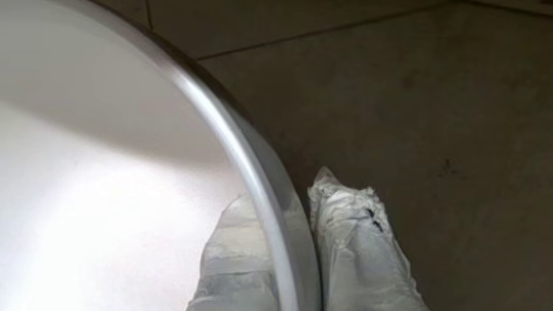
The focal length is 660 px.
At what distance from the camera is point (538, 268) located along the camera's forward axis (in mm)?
632

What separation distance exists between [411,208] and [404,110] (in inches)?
3.84

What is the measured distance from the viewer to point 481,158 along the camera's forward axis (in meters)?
0.651

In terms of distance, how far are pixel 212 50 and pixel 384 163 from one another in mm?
221

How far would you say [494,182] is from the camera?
648mm

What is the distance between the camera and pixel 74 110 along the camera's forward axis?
146mm

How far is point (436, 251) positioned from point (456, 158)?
93mm

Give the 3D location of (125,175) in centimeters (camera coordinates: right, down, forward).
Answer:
(-3.5, 0.5, 15.1)

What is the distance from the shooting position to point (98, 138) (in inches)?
5.87

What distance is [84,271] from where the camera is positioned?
0.509 feet

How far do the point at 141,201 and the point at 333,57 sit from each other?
56.1 centimetres

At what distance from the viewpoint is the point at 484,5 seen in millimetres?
656

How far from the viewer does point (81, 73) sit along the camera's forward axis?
13.8cm

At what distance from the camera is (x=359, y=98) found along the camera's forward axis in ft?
2.251

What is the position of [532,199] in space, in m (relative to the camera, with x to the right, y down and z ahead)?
(0.240, 0.043, 0.637)

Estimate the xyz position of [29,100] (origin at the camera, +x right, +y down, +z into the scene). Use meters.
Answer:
(-0.054, -0.012, 0.144)
